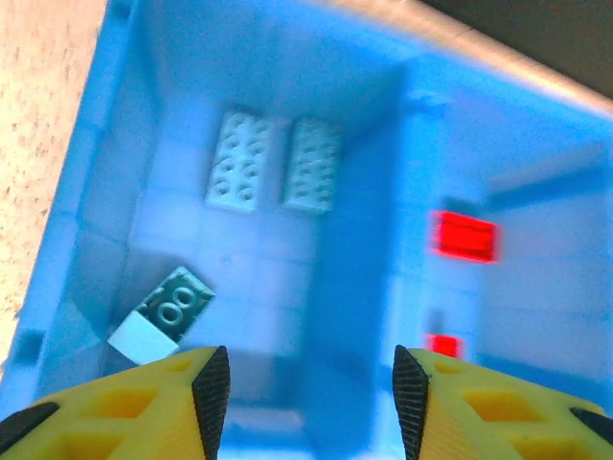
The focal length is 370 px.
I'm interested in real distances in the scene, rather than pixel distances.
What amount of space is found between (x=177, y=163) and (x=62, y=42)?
0.364ft

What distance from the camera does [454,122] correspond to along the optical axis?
247 millimetres

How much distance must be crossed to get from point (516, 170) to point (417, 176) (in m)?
0.156

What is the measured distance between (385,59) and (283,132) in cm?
10.0

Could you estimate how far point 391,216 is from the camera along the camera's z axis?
185mm

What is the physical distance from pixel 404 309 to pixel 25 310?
0.151 m

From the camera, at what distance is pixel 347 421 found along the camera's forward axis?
18.4 centimetres

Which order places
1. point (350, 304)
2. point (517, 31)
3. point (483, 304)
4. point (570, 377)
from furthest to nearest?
point (517, 31)
point (483, 304)
point (570, 377)
point (350, 304)

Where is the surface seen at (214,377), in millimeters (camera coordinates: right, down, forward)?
(-20, 32, 82)

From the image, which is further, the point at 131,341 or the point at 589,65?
the point at 589,65

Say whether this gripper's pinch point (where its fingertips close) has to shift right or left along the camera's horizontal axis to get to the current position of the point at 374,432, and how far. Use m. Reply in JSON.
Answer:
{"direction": "right", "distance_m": 0.028}

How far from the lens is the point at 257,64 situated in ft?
0.713

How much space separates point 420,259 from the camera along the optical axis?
7.08 inches

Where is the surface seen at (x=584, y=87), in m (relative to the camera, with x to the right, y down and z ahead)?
(0.302, -0.154, 0.401)

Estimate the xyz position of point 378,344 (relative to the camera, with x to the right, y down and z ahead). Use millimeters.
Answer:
(33, 53, 171)

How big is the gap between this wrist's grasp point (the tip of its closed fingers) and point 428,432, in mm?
32

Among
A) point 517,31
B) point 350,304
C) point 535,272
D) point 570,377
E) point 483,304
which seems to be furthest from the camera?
point 517,31

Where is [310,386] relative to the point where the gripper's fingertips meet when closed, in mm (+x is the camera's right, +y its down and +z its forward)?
(2, 66, 144)

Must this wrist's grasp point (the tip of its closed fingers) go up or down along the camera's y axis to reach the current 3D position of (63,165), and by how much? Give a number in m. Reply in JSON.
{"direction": "up", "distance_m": 0.059}

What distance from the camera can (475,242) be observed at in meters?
0.298

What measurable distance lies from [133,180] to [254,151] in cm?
8.0

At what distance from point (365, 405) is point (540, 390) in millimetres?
118

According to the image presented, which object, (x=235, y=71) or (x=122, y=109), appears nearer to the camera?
(x=122, y=109)

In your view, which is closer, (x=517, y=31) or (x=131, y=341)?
(x=131, y=341)

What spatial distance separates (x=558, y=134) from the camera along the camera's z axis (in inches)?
9.69

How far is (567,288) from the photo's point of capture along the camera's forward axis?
24.7cm

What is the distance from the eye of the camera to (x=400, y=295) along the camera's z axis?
0.174 m
